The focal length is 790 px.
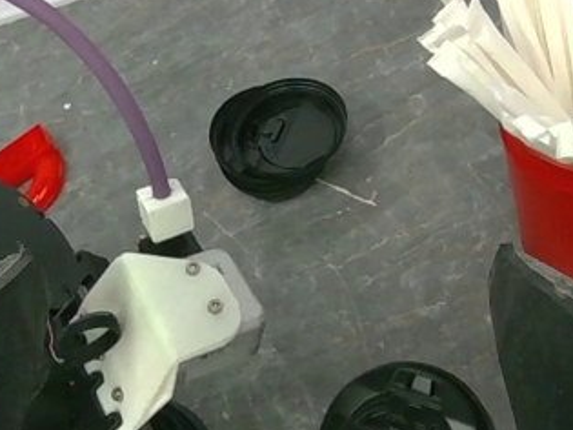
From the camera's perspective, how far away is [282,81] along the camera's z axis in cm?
62.0

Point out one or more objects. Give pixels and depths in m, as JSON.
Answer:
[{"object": "loose black lid", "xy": [279, 135], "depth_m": 0.603}]

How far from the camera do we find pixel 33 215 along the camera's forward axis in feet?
0.848

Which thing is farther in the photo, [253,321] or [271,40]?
[271,40]

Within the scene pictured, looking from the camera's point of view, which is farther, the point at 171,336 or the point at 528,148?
the point at 528,148

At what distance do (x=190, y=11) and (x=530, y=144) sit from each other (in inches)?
18.28

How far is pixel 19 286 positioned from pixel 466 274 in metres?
0.443

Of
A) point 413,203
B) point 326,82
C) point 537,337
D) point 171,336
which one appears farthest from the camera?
point 326,82

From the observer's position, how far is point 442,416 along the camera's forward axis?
38.4 centimetres

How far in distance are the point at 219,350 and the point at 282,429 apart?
0.252 metres

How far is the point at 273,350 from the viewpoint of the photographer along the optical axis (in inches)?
22.23

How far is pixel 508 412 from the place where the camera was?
1.608 feet

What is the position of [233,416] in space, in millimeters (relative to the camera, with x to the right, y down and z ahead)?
(-37, 139, 550)

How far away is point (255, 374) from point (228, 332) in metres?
0.268

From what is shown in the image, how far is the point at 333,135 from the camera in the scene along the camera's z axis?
23.43 inches

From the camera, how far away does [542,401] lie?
125 millimetres

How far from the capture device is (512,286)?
14.0cm

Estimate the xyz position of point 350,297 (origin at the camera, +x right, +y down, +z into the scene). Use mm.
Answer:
(45, 58, 564)
